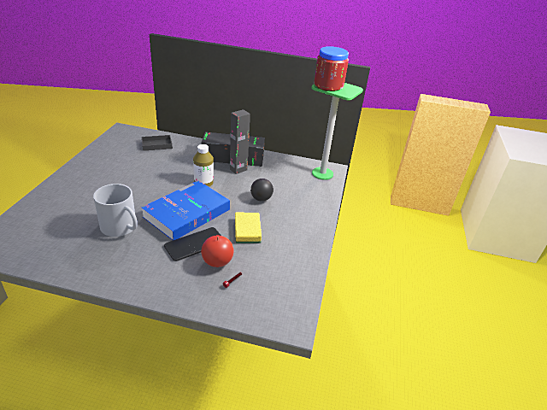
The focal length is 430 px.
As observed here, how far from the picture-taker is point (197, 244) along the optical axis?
109.2 cm

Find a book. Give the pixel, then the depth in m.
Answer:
(185, 209), 1.161 m

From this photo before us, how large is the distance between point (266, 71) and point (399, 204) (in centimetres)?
146.8

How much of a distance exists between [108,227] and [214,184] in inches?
13.93

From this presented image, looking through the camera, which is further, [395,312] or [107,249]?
[395,312]

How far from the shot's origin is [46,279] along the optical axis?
97.3cm

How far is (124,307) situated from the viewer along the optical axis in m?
0.944

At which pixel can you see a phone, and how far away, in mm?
[189,243], 1092 mm

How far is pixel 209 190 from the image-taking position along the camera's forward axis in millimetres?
1240

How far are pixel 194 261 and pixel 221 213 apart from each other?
0.654 feet

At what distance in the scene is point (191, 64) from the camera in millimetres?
1760

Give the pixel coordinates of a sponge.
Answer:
[248,228]

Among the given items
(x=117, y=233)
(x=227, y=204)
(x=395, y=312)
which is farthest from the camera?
(x=395, y=312)

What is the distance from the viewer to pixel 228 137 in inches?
56.16

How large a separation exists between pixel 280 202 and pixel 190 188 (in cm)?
26.5

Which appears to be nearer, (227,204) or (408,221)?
(227,204)

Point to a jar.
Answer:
(331, 68)

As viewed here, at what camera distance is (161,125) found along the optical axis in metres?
1.959

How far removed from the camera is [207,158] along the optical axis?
1.262 m

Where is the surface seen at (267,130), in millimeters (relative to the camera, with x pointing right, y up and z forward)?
(-24, 318, 1849)

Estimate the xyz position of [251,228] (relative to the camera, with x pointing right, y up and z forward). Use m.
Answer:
(-0.057, -0.061, 1.133)
